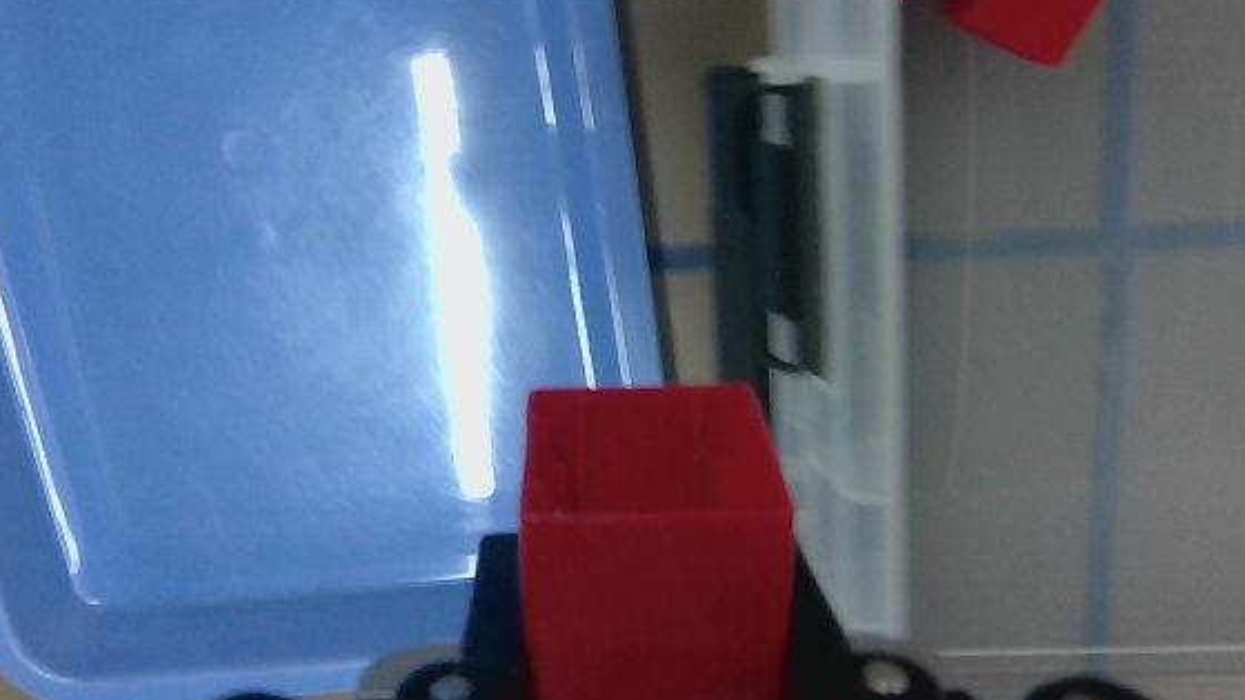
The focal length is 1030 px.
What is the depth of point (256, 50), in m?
0.348
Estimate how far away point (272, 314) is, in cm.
37.2
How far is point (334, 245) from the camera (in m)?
0.364
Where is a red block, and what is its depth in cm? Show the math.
Pixel: (656, 516)
Edge pixels: (521, 567), (792, 567)
Span in pixels = 792 - 521 = 271 px
Physical span ~ 3.1 cm
Distance from the camera = focal length * physical span / span in pixels = 1030 * 3.1 / 271 = 11.8 cm
